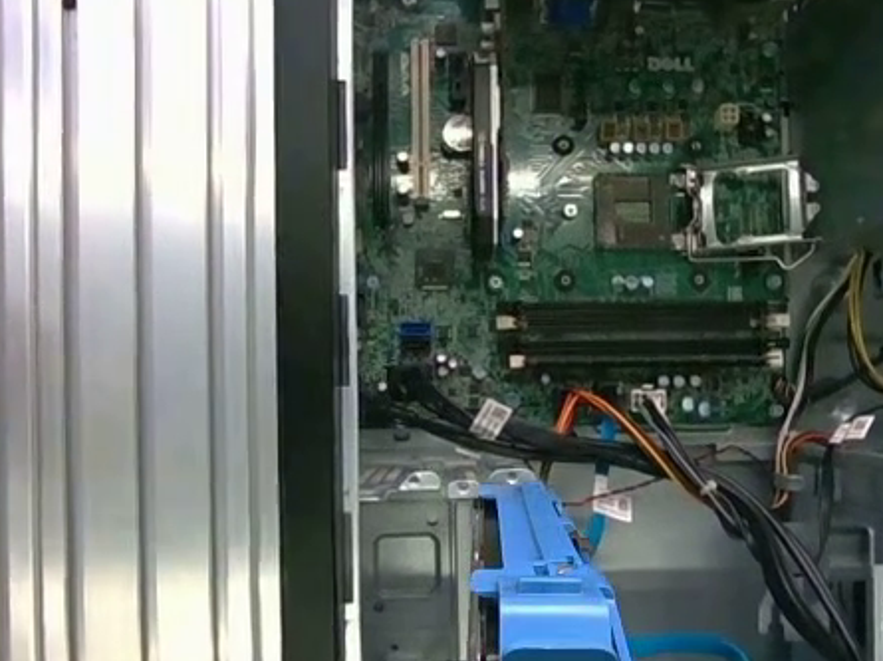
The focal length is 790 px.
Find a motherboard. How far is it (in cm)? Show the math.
Location: (540, 139)
Edges: (562, 393), (582, 5)
Apparent span = √((582 - 562)² + (393 - 5)²) = 389 px
Physical span ≈ 21.3 cm
Distance from the camera = focal length · physical span / apparent span = 790 · 21.3 / 389 = 43.3 cm
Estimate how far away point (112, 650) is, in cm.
43.8
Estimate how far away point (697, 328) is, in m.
0.432
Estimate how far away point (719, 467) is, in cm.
44.6
